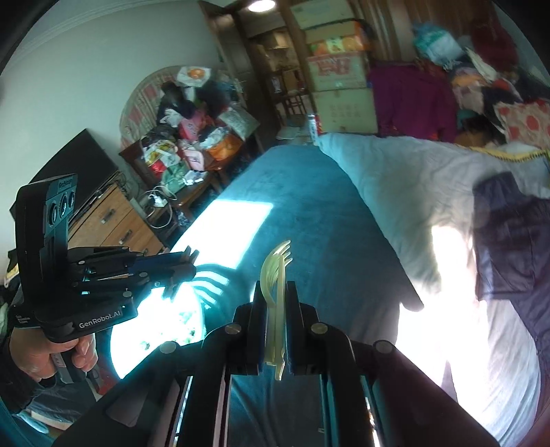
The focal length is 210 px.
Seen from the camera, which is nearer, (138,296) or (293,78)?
(138,296)

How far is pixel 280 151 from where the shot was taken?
4.056 ft

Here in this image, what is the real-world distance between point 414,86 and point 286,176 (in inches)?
40.44

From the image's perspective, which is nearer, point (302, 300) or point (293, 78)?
point (302, 300)

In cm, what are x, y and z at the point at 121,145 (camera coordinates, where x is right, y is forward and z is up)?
(-120.8, 124.6, 68.7)

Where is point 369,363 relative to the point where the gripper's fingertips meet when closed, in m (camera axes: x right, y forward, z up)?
(0.034, -0.067, -0.012)

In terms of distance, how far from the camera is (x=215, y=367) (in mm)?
59

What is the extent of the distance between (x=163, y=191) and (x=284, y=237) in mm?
1152

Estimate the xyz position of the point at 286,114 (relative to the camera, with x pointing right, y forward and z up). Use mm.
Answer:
(219, 3249, 2035)

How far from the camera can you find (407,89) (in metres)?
0.874

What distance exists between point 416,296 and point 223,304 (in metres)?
0.553

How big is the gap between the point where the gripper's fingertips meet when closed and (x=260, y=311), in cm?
3.7

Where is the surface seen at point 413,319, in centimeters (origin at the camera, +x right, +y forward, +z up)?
(34.1, 40.3, -21.3)

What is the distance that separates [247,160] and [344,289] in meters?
1.676

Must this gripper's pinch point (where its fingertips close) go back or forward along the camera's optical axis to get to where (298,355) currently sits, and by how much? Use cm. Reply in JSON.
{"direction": "back", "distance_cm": 5.9}

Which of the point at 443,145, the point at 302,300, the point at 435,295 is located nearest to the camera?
the point at 435,295

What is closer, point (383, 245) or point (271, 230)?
point (383, 245)

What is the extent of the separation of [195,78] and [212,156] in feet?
2.566

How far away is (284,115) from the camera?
323.5cm

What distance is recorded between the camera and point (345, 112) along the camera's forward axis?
48.28 inches

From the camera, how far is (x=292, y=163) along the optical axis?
3.522 feet

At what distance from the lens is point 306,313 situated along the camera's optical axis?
92 millimetres

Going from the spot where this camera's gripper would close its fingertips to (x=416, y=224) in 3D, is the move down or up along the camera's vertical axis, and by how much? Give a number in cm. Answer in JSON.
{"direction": "up", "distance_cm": 5.9}

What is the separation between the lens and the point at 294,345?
7.5 centimetres

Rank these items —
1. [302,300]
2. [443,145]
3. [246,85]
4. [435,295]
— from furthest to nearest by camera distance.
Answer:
1. [246,85]
2. [443,145]
3. [302,300]
4. [435,295]

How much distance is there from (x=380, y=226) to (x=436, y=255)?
0.741ft

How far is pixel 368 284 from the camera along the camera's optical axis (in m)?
0.514
